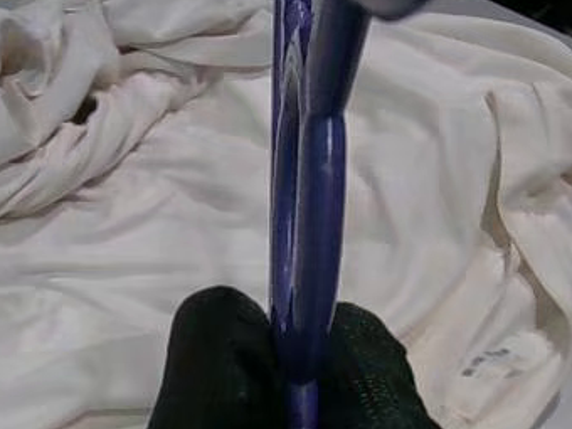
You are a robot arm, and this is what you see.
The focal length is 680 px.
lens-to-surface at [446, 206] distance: 288 mm
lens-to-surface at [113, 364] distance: 217 mm
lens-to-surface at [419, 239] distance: 277 mm
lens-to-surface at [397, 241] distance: 277 mm
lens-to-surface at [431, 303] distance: 256 mm
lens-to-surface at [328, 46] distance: 62 mm
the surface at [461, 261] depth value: 274 mm
